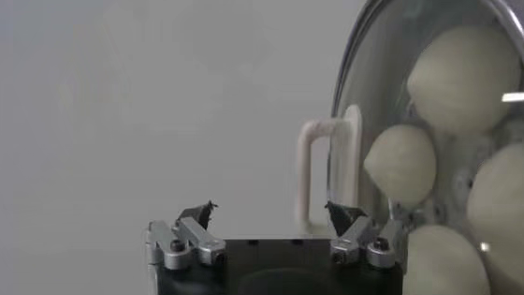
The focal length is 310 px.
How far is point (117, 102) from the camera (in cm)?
53.2
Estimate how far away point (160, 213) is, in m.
0.545
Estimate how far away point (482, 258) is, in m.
0.215
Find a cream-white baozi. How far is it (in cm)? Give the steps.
Pixel: (399, 165)
Edges: (387, 196), (420, 130)
Apparent span = √((420 − 387)² + (196 − 130)²) = 74 px
True span ≈ 6.8 cm
Distance = focal length × true span ÷ apparent span = 310 × 6.8 ÷ 74 = 28.5 cm
